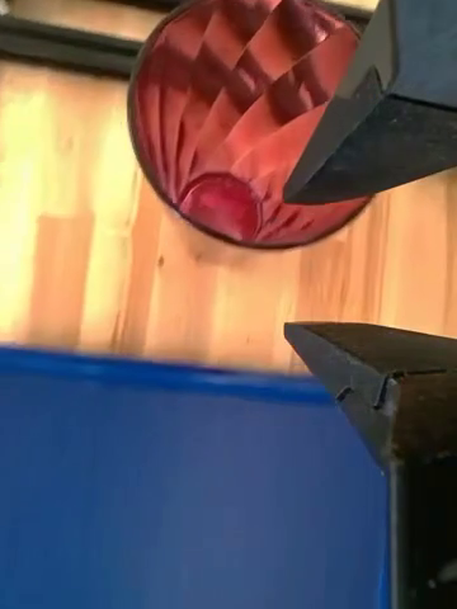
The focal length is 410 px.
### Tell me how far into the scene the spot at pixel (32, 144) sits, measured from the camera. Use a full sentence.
The image puts the spot at pixel (32, 144) at a depth of 27.3 cm.

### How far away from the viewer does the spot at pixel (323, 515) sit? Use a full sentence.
Relative to the camera, the spot at pixel (323, 515) sits at a depth of 29.3 cm.

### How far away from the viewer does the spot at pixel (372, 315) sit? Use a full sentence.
The image puts the spot at pixel (372, 315) at a depth of 30.1 cm.

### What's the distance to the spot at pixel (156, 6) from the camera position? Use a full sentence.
The image puts the spot at pixel (156, 6) at a depth of 27.5 cm.

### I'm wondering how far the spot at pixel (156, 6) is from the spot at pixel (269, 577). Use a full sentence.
The direct distance between the spot at pixel (269, 577) and the spot at pixel (156, 6) works out to 40.1 cm.

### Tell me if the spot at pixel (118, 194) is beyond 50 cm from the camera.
no

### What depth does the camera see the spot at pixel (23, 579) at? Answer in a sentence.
The camera's distance to the spot at pixel (23, 579) comes out to 26.6 cm.

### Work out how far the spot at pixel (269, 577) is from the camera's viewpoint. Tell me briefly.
The depth of the spot at pixel (269, 577) is 28.7 cm.

